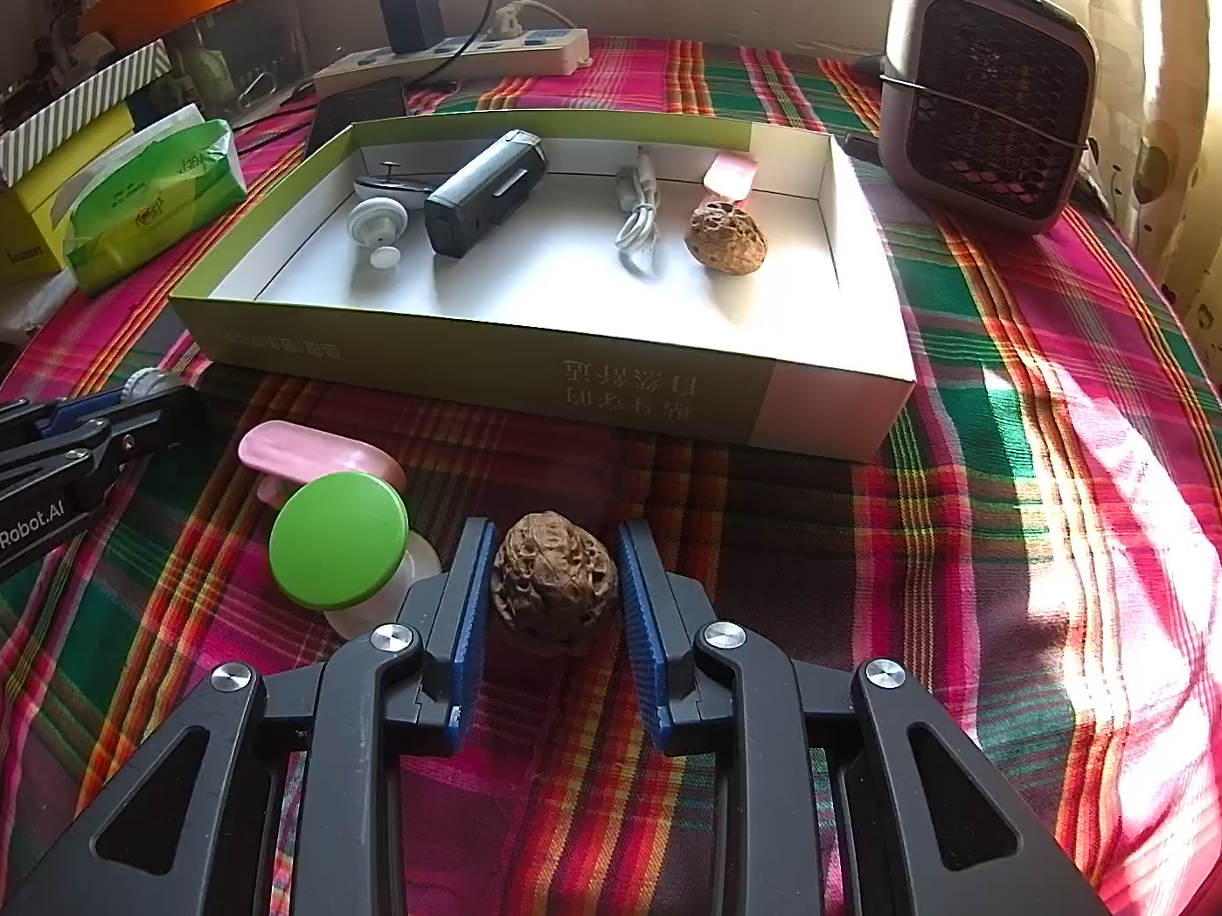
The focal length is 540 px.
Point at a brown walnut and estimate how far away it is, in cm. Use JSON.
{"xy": [551, 579], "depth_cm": 10.3}
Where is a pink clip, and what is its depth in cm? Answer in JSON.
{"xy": [301, 450], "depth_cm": 13.1}
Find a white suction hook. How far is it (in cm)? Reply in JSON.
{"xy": [376, 223], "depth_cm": 20.6}
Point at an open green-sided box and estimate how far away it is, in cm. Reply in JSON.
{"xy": [554, 382], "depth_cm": 14.2}
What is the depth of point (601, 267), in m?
0.197
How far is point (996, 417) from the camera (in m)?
0.136
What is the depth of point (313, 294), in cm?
20.9
